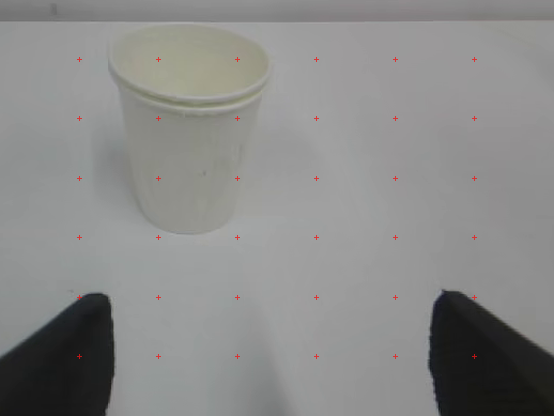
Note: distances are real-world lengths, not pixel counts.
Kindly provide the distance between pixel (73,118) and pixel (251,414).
9 in

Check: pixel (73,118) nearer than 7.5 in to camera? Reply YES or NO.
NO

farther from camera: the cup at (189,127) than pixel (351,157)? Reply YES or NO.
NO

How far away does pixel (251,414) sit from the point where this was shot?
8 in

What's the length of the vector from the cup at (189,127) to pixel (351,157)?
6 in

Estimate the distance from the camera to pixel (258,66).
10 in

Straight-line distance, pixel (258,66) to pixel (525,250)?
7 in

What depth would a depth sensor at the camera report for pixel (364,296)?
10 in

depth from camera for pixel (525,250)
11 in

